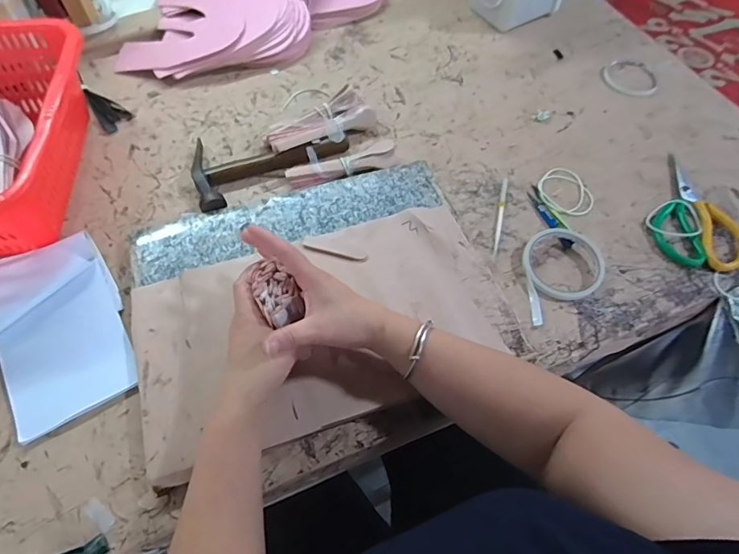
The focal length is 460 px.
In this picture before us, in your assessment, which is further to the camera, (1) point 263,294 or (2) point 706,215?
(2) point 706,215

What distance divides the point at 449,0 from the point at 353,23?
0.19 metres

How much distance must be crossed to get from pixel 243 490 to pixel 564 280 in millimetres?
418

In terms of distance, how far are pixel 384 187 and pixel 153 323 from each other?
0.32m

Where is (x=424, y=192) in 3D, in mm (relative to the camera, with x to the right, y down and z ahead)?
(70, -109, 598)

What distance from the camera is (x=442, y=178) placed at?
25.02 inches

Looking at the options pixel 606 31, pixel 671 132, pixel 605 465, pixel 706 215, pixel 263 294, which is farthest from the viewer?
pixel 606 31

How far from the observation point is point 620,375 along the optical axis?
29.58 inches

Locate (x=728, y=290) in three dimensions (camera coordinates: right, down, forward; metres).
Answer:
(0.414, 0.016, 0.557)

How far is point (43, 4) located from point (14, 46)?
83 millimetres

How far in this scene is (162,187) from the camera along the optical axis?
2.006ft

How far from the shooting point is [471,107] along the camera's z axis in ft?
2.31

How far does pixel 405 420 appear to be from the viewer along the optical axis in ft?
1.52

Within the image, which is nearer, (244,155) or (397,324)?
(397,324)

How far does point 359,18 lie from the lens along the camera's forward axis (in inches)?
31.61

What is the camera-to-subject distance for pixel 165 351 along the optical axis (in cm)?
47.1

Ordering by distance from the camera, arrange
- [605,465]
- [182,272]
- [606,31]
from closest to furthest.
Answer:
[605,465]
[182,272]
[606,31]

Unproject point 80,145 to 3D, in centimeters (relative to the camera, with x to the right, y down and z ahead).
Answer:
(-40.9, -18.6, 62.3)

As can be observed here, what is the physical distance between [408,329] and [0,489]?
414 millimetres

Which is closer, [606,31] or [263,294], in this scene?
[263,294]

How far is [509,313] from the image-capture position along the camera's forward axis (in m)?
0.51

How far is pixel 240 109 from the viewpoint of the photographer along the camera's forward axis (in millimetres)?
691

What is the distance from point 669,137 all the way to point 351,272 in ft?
1.68
